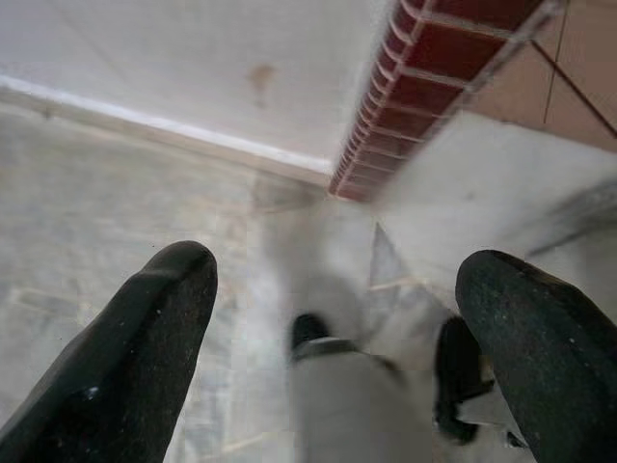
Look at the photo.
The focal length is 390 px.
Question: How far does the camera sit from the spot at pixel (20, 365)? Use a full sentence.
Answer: Seen from the camera, the spot at pixel (20, 365) lies at a depth of 63.6 centimetres.

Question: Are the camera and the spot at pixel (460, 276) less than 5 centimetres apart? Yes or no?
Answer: no

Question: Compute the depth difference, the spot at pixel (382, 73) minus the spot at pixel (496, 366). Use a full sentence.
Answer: The distance from the camera to the spot at pixel (382, 73) minus the distance to the spot at pixel (496, 366) comes out to 16.1 centimetres.

